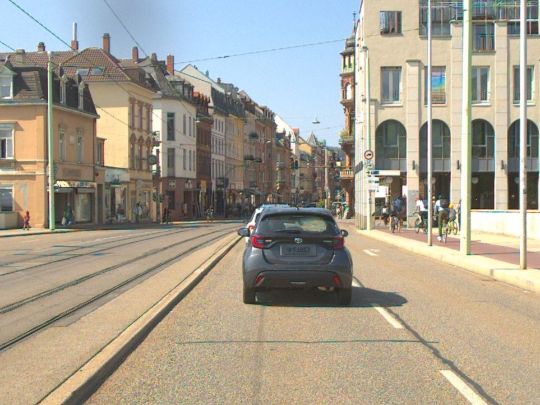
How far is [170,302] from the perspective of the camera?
13.6 m

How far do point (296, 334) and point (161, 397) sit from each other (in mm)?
3767

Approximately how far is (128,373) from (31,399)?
1.67 metres

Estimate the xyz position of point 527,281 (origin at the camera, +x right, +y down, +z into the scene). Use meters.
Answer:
(5.05, 1.47, 17.65)

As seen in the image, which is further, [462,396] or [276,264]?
[276,264]

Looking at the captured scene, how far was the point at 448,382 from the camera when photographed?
799 cm

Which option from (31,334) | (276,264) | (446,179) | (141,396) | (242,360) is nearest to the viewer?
(141,396)

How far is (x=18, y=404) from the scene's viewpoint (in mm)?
6648

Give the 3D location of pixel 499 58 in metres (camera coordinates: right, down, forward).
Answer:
(14.88, -8.89, 58.34)

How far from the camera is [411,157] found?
58.7 m

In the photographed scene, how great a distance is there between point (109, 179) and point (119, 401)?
229ft

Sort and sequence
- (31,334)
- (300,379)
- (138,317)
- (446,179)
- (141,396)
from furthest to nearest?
(446,179)
(138,317)
(31,334)
(300,379)
(141,396)

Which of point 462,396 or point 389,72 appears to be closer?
point 462,396

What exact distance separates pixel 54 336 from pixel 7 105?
53.9 metres

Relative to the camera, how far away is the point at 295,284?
45.3 feet

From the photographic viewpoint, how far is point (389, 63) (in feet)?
193

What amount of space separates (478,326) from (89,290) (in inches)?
289

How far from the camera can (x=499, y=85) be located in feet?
191

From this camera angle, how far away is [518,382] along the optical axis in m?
8.01

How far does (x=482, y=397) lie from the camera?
7.29 meters

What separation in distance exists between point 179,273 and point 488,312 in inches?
323

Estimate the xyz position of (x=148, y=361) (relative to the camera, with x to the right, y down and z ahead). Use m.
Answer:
(-1.22, 1.52, 9.07)

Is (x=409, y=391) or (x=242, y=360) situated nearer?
(x=409, y=391)
